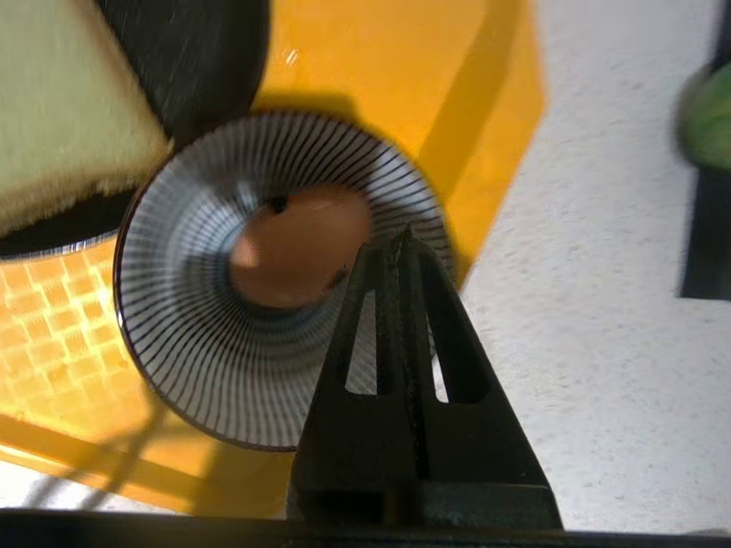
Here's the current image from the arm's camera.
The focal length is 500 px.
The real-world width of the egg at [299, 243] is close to 0.036 m.
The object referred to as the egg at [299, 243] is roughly 0.056 m long.
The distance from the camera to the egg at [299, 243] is 0.175 m.
